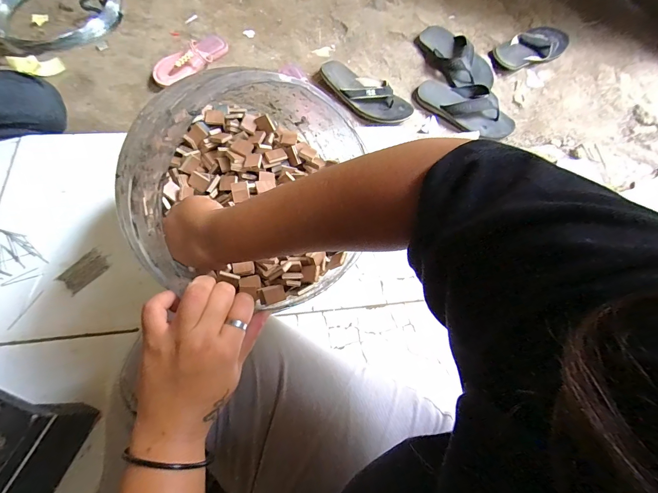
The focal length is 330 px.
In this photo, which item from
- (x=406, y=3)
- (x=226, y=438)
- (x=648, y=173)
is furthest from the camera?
(x=406, y=3)

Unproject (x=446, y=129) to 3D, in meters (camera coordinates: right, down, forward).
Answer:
(0.303, -0.305, 0.859)

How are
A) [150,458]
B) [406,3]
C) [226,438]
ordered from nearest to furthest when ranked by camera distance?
1. [150,458]
2. [226,438]
3. [406,3]

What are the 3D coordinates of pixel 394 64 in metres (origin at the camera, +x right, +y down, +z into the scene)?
(0.184, -0.509, 0.925)

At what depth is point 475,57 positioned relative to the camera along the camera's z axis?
0.889 metres

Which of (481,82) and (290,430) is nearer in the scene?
(290,430)

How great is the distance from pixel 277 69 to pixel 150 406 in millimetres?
896

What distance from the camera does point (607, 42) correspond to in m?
0.964

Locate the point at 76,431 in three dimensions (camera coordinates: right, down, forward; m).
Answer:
(-0.346, 0.254, 0.455)

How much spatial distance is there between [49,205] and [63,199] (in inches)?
0.88

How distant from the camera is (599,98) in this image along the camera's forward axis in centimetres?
95.6

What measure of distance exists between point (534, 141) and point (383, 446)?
876mm

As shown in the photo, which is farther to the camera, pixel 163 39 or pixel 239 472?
pixel 163 39

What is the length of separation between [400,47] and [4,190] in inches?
38.58

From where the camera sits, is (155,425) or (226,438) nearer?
(155,425)

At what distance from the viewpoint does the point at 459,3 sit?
1020 mm

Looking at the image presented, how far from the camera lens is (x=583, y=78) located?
96.8 centimetres

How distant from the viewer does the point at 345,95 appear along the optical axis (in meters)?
0.834

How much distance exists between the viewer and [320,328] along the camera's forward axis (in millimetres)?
546

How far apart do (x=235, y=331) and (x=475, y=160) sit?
0.666 ft

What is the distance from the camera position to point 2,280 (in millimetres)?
519

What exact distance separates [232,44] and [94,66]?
0.353 metres

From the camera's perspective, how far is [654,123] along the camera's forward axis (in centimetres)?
95.0
